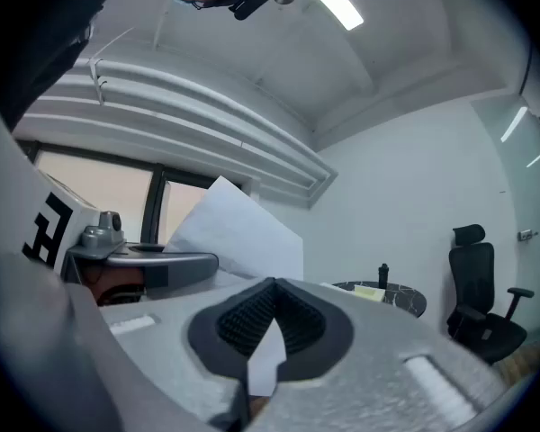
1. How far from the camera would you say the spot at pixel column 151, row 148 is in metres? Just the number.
0.87
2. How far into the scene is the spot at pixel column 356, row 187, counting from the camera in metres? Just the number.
1.49
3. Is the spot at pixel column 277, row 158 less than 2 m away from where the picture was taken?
yes
